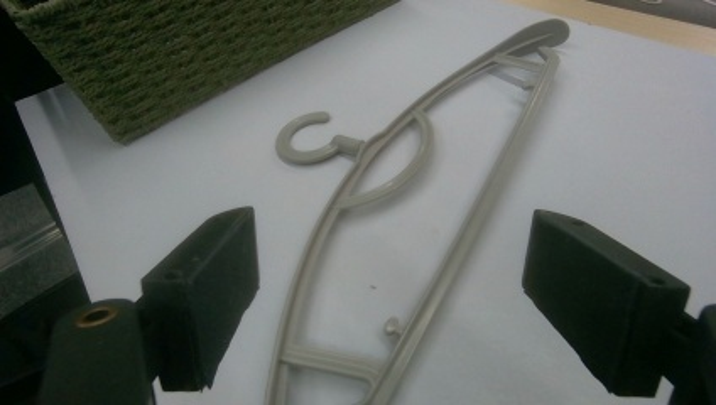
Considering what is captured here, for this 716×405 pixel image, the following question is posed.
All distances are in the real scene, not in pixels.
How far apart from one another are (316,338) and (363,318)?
29 mm

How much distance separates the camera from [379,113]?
1.065ft

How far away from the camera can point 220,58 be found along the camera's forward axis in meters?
0.355

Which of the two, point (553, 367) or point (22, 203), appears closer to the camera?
point (553, 367)

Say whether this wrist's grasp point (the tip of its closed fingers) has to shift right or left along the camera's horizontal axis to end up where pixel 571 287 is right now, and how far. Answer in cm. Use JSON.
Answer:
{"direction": "right", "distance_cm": 4.0}

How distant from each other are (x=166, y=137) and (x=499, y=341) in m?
0.322

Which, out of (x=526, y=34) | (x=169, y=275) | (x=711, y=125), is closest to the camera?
(x=169, y=275)

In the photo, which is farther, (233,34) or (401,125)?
(233,34)

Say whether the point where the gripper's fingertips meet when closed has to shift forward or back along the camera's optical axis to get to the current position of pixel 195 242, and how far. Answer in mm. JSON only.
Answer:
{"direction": "back", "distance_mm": 35}

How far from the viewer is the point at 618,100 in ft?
0.977

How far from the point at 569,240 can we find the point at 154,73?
0.355 m

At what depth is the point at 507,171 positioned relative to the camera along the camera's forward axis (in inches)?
10.34

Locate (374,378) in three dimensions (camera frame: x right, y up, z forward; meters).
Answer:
(0.008, -0.090, 0.186)

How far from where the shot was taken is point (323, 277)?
229mm

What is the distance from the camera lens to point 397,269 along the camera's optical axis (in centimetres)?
22.6

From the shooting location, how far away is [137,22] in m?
0.297

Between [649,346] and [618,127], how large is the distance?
0.269 m

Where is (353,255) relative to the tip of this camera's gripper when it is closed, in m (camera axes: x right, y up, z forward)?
(-0.011, -0.028, 0.124)

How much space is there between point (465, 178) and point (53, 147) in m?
0.384

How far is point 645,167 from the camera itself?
0.251m

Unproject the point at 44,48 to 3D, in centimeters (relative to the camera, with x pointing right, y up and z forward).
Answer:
(-23.1, 11.4, 27.0)

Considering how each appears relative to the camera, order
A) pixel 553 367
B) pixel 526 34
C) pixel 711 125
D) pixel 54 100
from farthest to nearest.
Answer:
pixel 54 100
pixel 526 34
pixel 711 125
pixel 553 367

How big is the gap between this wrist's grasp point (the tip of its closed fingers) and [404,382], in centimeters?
11.3

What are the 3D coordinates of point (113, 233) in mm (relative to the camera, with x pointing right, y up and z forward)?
(-183, -24, 274)

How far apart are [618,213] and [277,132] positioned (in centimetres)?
26.4

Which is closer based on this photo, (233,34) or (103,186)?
(103,186)

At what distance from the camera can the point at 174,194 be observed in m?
0.292
